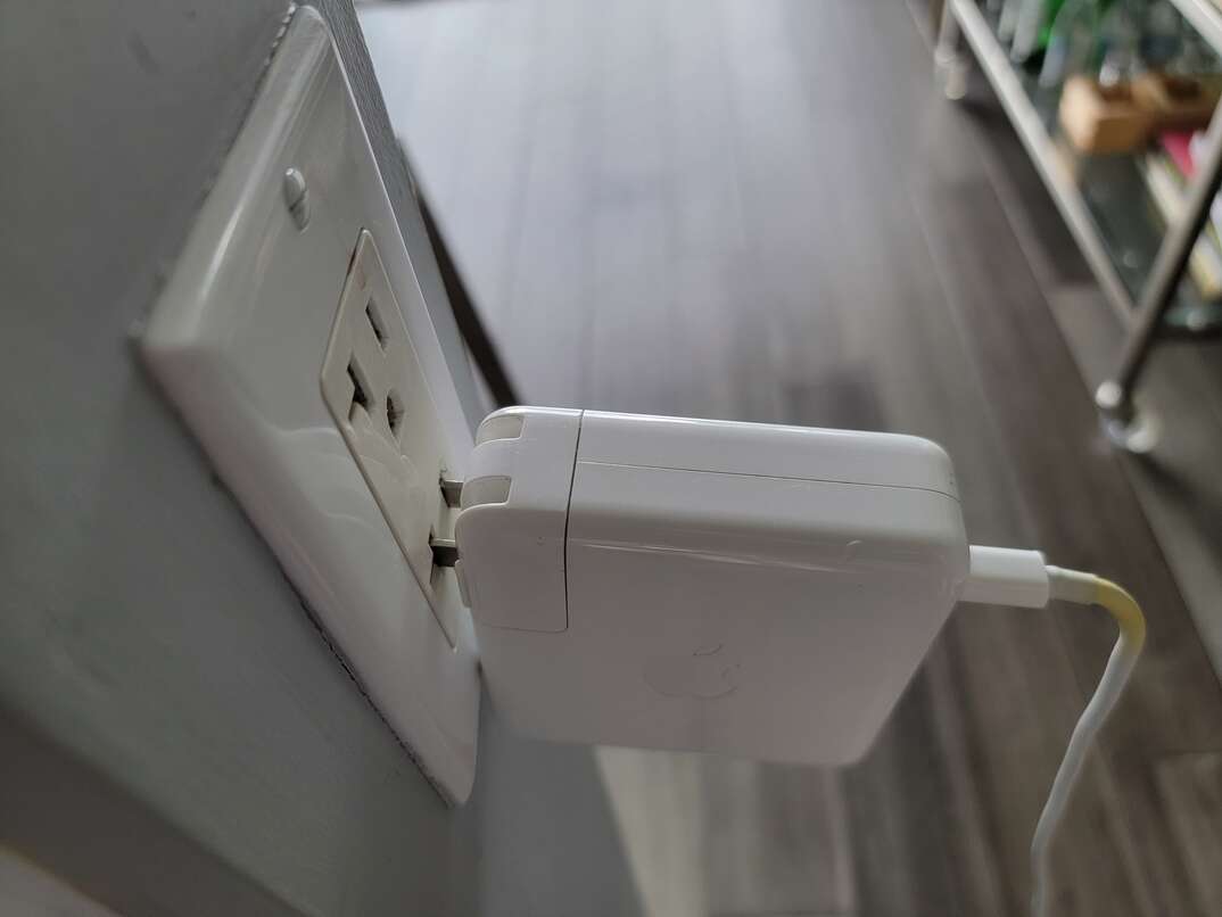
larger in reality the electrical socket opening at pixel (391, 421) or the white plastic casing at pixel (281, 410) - The white plastic casing.
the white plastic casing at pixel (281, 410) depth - 147 mm.
